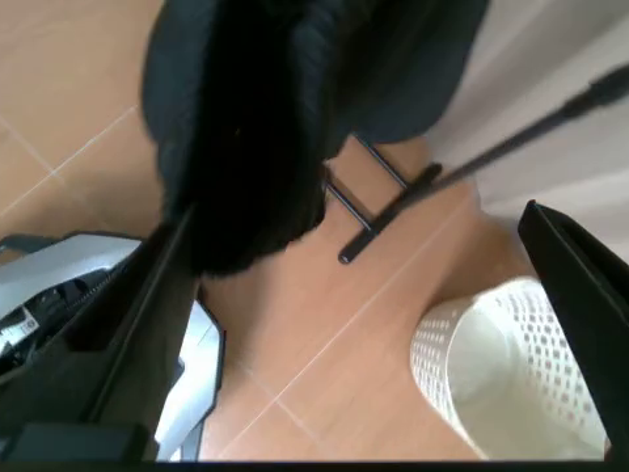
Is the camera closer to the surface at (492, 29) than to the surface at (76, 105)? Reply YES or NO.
YES.
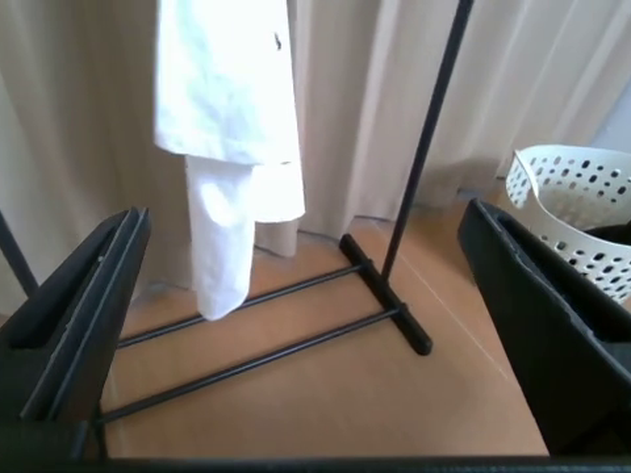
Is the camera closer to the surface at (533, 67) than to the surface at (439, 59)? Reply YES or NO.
NO.
